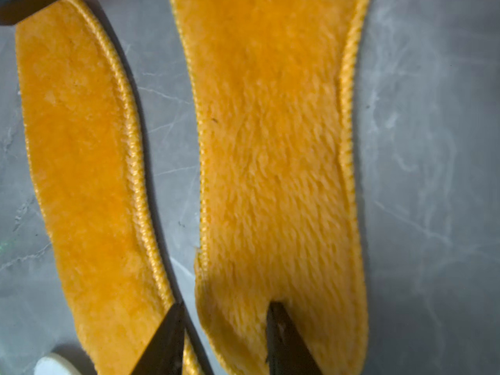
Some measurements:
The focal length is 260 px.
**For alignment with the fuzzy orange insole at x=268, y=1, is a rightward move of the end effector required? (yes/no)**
Yes

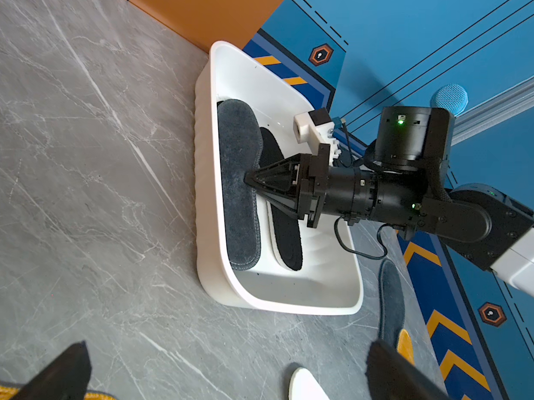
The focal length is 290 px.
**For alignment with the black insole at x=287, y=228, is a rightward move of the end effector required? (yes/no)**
Yes

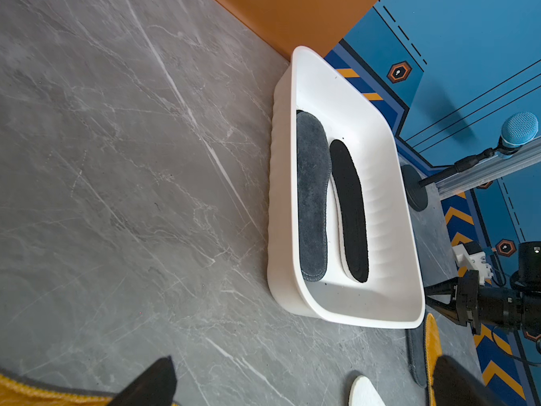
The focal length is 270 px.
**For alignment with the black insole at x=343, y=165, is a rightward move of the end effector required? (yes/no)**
Yes

